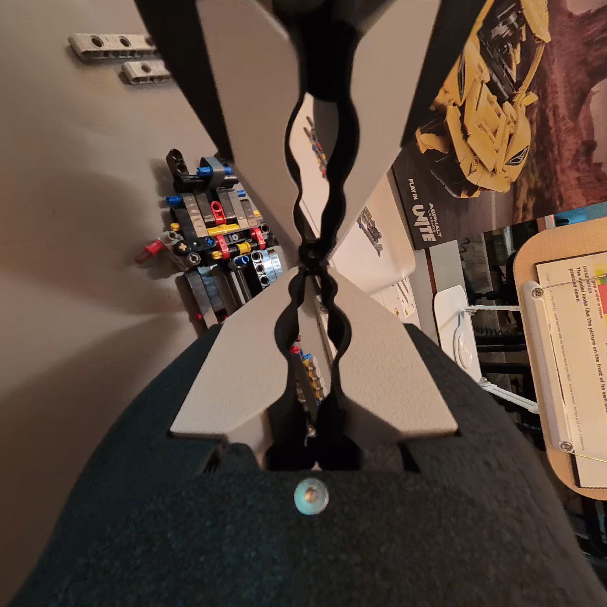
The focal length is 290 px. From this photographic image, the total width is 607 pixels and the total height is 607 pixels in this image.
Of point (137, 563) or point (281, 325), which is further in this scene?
point (281, 325)

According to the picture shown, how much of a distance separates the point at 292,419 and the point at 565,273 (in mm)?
377

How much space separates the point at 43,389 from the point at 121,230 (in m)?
0.085

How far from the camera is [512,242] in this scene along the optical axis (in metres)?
2.367

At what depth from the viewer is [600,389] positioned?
12.99 inches

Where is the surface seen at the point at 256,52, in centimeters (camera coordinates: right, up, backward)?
(-1.2, 6.9, -7.8)

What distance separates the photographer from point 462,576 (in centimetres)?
4.1

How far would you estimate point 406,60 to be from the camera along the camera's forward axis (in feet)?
0.277

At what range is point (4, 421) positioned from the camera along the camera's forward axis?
0.412 feet

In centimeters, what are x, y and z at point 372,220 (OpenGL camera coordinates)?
(8.1, 9.8, -32.9)

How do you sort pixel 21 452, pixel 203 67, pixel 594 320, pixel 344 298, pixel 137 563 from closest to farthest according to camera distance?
pixel 137 563
pixel 203 67
pixel 344 298
pixel 21 452
pixel 594 320

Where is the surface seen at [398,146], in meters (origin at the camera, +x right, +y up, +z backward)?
(0.036, 0.059, -0.105)

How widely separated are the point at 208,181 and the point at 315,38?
0.361 feet

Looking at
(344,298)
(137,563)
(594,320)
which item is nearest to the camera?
(137,563)

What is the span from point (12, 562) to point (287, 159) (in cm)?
19.2

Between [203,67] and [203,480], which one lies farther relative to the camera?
[203,67]

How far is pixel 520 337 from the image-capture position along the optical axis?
160.9cm

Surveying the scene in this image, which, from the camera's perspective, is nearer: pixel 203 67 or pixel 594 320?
pixel 203 67

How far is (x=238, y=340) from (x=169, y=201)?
126 millimetres

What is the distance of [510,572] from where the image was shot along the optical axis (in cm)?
4.1

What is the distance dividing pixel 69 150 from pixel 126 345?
0.104 m

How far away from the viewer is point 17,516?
0.410 ft

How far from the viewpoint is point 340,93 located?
0.304ft
